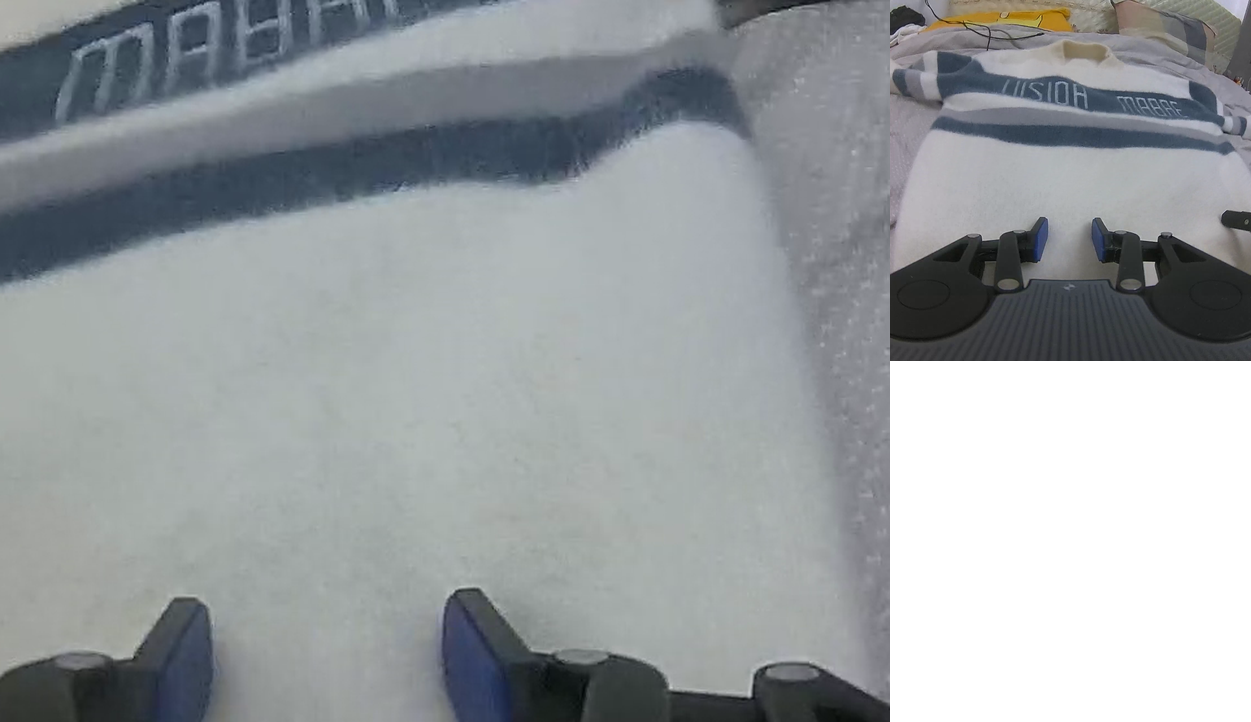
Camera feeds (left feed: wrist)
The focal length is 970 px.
From where this photo was taken, how far away is the spot at pixel (254, 278)? -> 21.7 centimeters
How far away does the spot at pixel (108, 604) sit from the point where this was shot? -> 16.3 centimeters
distance from camera to the spot at pixel (138, 38)? -> 33.5 centimeters
How do the spot at pixel (153, 197) and the spot at pixel (819, 627) compare, which is closer to the camera? -> the spot at pixel (819, 627)
Report the depth value at the spot at pixel (332, 403). -> 19.0 centimeters
Guess how far the spot at pixel (262, 373) is from the lens. -> 19.8 centimeters
Now find how far the spot at pixel (819, 627) is from the spot at pixel (254, 278). -> 14.3 centimeters
